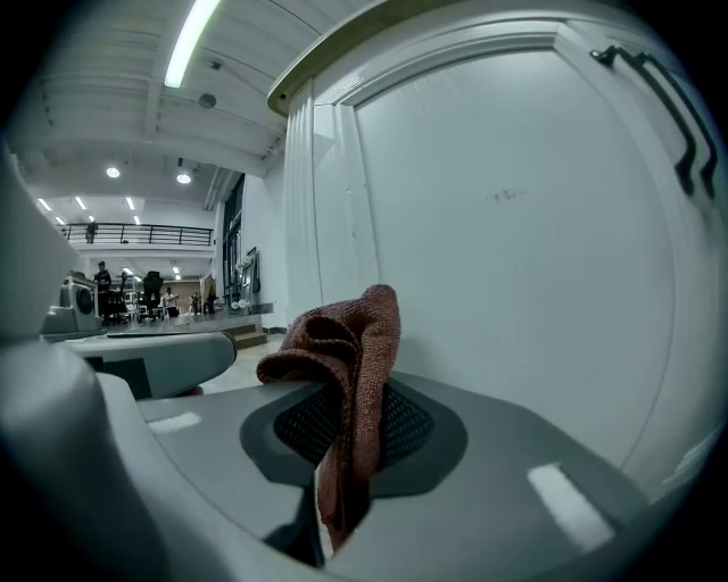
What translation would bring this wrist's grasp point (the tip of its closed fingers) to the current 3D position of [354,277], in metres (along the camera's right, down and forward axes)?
(0.001, -0.059, 0.012)

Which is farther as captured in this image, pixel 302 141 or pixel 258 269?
pixel 258 269

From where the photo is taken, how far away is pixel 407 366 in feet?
0.34

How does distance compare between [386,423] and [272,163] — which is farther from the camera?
[272,163]

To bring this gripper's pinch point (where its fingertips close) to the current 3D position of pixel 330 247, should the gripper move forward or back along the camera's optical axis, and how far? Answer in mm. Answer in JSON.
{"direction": "forward", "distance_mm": 23}

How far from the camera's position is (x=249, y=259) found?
267.8 centimetres

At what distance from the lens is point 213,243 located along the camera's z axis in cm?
519.4

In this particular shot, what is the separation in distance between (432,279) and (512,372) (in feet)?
0.23

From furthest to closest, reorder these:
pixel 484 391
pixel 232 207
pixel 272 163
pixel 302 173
pixel 232 207 > pixel 272 163 > pixel 302 173 > pixel 484 391

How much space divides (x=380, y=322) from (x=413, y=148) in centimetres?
11.3

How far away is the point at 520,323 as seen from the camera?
0.223ft

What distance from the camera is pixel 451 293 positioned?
0.09 meters

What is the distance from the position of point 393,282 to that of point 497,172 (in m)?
0.09

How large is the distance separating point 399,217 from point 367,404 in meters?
0.11

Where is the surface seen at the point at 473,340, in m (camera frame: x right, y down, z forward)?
(0.060, 0.029, 0.082)

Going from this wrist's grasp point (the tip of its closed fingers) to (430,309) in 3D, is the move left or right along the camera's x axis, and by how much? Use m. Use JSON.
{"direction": "right", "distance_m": 0.046}

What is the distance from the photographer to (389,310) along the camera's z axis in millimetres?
92

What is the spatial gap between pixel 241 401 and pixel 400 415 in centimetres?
7.1

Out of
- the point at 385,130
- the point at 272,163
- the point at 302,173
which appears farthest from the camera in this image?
the point at 272,163

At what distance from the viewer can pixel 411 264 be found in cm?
10.0

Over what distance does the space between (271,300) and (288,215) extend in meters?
2.64

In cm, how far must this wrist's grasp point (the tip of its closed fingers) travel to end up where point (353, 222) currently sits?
9.9

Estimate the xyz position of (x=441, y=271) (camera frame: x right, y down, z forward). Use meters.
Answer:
(0.044, -0.008, 0.091)

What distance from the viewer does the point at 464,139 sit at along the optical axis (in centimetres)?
7.5

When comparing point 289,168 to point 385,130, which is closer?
point 385,130

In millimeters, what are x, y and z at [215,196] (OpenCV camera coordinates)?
(-5027, -3075, 4360)

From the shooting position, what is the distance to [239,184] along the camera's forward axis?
3786 mm
